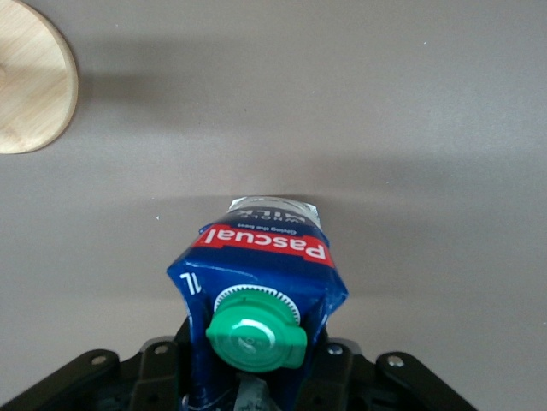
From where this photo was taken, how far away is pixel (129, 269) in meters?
0.310 metres
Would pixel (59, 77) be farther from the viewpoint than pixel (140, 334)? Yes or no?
no
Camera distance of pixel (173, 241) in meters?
0.306 metres
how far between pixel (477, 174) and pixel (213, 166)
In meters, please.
0.238 metres
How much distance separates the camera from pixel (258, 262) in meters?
0.118 metres
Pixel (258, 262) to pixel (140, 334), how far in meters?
0.262 metres
